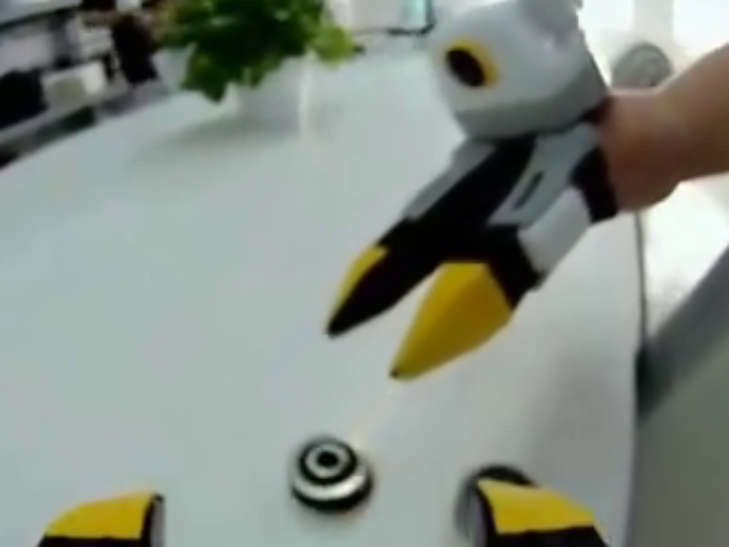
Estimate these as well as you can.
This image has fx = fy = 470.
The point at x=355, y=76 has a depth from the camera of 130 centimetres.
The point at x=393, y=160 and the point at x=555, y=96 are 47 centimetres apart.
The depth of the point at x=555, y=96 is 18 centimetres.
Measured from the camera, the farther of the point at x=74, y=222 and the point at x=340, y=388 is the point at x=74, y=222.
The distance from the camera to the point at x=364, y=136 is 76 centimetres.
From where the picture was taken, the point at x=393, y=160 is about 65 centimetres away.
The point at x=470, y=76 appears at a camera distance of 20 centimetres.
